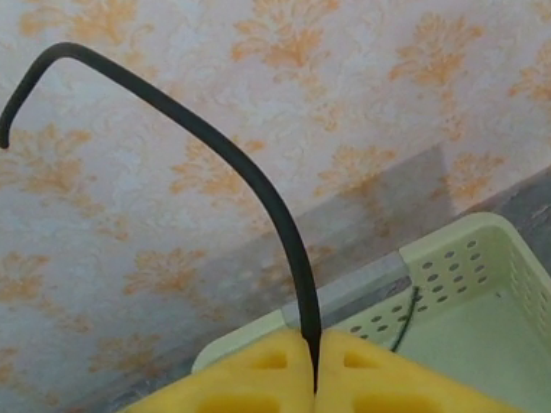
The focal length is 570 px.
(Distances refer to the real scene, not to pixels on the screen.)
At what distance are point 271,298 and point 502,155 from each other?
0.669 ft

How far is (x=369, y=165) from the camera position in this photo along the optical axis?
36.5cm

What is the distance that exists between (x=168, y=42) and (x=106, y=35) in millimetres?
28

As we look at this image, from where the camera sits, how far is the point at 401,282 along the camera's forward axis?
358 mm

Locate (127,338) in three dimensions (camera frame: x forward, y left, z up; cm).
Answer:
(43.1, 10.6, -9.5)

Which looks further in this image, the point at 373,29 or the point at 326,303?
the point at 326,303

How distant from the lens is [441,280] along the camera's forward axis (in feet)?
1.178

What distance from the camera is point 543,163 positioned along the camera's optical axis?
1.372 ft

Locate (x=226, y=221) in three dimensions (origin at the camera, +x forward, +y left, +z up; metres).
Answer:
(0.367, 0.031, -0.009)

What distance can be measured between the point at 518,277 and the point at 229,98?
0.204m

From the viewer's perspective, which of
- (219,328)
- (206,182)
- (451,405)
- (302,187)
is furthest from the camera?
(219,328)

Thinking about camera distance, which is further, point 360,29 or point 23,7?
point 360,29

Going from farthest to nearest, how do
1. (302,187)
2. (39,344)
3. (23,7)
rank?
(39,344) > (302,187) > (23,7)

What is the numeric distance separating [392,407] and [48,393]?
1.435ft

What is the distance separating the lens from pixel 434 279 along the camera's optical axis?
356 mm

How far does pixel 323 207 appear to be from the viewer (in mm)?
384

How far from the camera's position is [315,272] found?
435 millimetres

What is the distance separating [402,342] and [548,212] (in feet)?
0.470

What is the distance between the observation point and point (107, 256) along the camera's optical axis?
1.183 ft

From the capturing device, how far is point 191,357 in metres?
0.470

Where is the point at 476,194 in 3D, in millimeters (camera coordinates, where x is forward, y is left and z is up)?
(421, -153, 9)

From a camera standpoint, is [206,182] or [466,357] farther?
[466,357]

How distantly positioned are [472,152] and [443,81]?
0.078 metres
